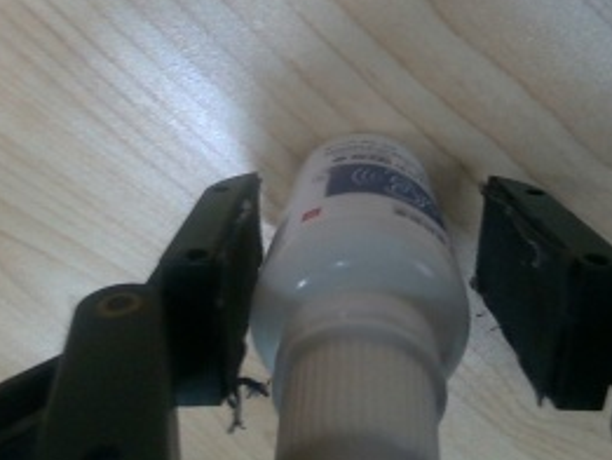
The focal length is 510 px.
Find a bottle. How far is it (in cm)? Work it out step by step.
Location: (364, 264)
Opposite edges: (252, 303), (467, 303)
Size in pixels = 467 - 252 = 215 px
Actual size: about 3.0 cm
Depth = focal length * actual size / size in pixels = 510 * 3.0 / 215 = 7.1 cm
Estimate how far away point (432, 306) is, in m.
0.067
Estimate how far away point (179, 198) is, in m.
0.120
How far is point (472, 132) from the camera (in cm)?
10.8
